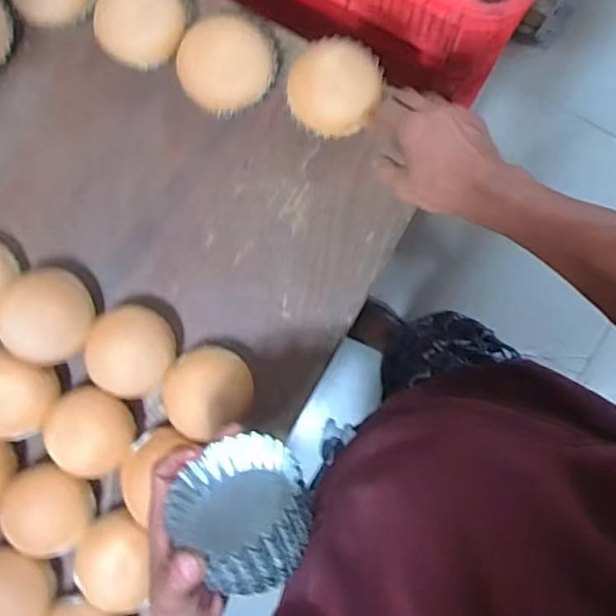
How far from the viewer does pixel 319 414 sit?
120.8 cm

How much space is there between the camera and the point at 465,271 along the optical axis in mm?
1277

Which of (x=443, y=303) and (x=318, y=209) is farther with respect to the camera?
(x=443, y=303)

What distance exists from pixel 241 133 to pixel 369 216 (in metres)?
0.161

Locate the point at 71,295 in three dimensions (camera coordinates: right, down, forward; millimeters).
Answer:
(-257, -14, 642)

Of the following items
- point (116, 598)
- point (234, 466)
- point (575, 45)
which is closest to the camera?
point (234, 466)

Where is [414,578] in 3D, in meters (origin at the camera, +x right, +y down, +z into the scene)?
(0.054, 0.136, 0.297)

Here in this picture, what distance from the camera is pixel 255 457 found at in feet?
1.578

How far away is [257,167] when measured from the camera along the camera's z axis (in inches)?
24.78

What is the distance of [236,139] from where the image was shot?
0.624m

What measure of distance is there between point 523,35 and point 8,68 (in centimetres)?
101.8

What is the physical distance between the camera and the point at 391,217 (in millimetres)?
623

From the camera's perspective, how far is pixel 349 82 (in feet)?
1.920

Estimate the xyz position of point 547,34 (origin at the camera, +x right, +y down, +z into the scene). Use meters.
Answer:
(0.499, -0.569, 1.229)

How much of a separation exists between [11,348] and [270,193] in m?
0.309

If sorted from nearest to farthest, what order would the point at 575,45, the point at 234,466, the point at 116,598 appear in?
the point at 234,466 < the point at 116,598 < the point at 575,45

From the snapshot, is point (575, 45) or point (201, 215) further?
point (575, 45)

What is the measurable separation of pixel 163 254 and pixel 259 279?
0.109 m

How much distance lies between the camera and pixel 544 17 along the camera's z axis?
3.955 ft

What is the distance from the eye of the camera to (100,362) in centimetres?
62.0

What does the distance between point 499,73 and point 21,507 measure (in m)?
1.200

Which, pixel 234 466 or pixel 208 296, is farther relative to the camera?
pixel 208 296

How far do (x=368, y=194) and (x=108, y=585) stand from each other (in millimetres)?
491
